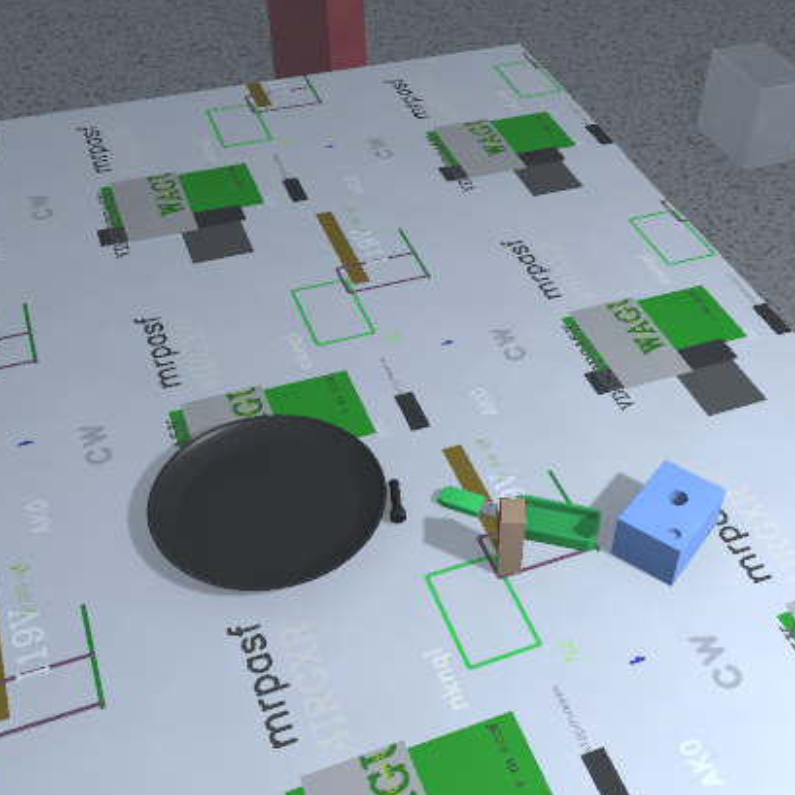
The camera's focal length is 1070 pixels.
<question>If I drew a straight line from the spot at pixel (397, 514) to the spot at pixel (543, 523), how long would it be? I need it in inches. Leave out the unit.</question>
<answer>4.4</answer>
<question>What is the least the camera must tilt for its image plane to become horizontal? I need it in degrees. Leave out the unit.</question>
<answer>47</answer>
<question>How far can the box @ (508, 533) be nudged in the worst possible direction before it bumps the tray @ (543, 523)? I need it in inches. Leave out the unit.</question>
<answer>0.5</answer>
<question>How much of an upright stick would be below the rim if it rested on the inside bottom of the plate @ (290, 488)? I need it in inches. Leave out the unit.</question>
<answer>0.4</answer>
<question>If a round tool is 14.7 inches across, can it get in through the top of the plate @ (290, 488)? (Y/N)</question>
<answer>N</answer>
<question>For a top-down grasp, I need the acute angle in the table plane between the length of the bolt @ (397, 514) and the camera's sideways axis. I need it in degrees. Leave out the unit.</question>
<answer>85</answer>
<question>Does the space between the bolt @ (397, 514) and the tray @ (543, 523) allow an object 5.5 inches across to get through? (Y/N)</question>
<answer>N</answer>
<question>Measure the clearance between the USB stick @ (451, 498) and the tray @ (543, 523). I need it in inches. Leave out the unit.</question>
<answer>0.4</answer>
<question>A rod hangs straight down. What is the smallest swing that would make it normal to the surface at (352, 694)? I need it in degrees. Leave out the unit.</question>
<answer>0</answer>
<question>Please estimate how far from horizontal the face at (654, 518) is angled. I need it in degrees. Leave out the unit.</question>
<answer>0</answer>
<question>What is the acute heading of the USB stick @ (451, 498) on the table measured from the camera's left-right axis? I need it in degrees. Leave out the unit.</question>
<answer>24</answer>
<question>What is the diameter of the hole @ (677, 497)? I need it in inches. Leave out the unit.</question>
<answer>0.6</answer>
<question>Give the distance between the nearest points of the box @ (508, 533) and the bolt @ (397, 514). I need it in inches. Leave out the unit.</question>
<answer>2.9</answer>
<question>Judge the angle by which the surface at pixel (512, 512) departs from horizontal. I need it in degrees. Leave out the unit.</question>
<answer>2</answer>
